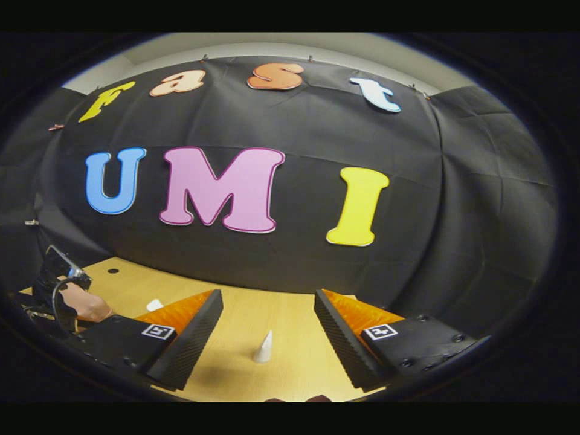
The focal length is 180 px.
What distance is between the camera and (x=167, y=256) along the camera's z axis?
540 millimetres

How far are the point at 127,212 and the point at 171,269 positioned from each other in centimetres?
30.8

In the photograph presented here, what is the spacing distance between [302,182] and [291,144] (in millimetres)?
133

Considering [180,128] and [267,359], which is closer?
[267,359]

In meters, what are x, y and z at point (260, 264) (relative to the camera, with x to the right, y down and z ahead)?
(-0.093, 0.171, 0.572)

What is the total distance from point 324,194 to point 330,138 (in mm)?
199

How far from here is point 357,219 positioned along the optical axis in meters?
0.553

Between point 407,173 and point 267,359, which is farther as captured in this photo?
point 407,173

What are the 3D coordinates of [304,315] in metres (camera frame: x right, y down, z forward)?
(0.058, 0.365, 0.527)

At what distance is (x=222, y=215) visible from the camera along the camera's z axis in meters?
0.516

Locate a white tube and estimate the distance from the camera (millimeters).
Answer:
(263, 348), 257 millimeters

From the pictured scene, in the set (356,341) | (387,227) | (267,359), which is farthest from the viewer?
(387,227)

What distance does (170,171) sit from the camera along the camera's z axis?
0.459m

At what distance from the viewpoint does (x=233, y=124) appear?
454 mm

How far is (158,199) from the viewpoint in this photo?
477 millimetres

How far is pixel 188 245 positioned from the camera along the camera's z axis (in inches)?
20.98

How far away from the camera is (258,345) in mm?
348

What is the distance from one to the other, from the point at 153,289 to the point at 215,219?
40.7 cm
